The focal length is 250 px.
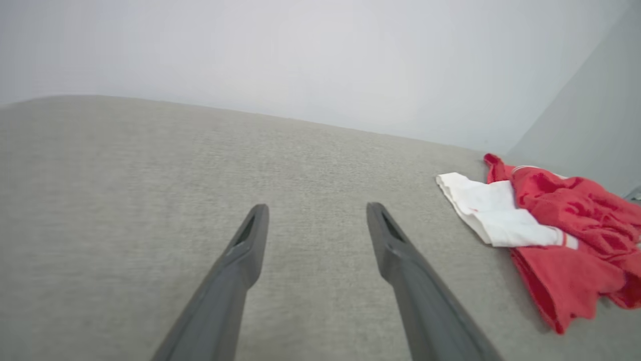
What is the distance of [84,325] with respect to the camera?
12.4 centimetres

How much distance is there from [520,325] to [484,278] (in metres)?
0.039

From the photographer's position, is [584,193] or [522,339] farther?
[584,193]

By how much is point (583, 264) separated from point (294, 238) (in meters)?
0.240

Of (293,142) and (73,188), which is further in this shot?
(293,142)

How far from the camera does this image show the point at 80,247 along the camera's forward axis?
15.2cm

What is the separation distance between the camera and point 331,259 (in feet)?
0.600

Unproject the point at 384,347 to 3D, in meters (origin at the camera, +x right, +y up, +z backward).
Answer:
(0.040, -0.105, -0.147)

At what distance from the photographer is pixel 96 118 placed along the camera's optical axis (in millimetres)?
265

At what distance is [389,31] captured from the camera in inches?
16.19

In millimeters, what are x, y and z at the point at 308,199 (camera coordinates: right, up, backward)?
(-10, -23, -225)

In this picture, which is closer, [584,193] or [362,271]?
[362,271]

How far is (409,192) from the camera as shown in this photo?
0.267 m

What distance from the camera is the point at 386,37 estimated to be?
1.363 feet

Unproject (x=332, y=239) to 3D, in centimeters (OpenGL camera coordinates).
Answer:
(1.0, -5.2, -19.7)

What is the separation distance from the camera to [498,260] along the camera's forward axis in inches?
8.59

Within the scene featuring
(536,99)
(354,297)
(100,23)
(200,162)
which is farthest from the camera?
(536,99)

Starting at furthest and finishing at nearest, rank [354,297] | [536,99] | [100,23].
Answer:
[536,99]
[100,23]
[354,297]

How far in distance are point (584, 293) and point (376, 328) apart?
17.8 cm

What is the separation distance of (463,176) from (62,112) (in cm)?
48.3

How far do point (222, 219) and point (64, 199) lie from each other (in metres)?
0.118

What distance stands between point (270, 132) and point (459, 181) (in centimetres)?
24.2

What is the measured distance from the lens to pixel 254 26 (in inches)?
14.53
